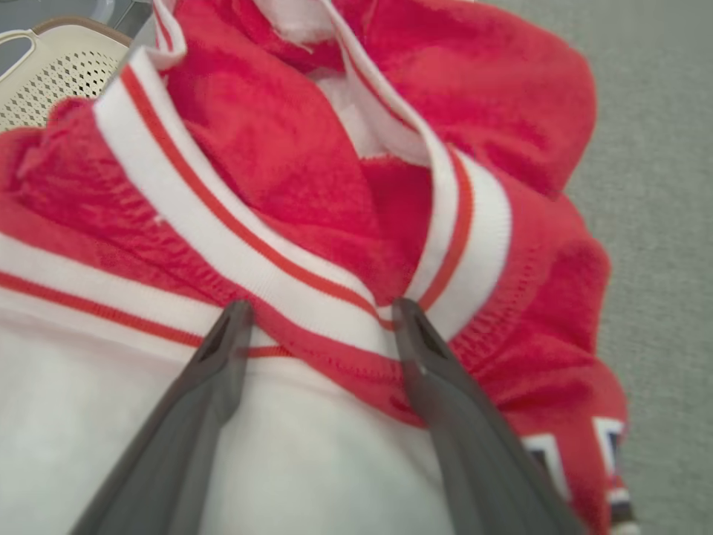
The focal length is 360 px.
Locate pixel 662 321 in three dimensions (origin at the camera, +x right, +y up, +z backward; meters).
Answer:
(0.102, -0.018, -0.122)

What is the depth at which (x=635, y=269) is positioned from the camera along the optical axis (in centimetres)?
12.9

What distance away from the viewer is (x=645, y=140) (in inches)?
6.01

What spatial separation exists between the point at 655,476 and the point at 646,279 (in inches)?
2.48

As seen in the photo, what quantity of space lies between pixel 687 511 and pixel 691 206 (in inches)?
4.18

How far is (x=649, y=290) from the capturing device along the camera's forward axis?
12.6 cm

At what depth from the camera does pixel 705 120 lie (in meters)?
0.161

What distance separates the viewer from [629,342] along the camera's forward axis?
0.119 meters

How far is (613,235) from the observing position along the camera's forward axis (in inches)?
5.25

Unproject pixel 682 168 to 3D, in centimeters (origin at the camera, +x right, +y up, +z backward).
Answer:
(13.0, 4.0, -14.8)

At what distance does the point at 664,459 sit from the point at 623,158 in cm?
10.9

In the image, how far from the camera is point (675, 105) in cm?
16.3

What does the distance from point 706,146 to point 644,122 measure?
2.7 cm

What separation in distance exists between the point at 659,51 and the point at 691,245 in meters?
0.109

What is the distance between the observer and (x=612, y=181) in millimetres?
143

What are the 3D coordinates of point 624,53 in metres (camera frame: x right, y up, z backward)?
(0.126, 0.101, -0.175)

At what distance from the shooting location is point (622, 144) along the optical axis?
15.1cm

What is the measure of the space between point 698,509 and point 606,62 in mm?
179
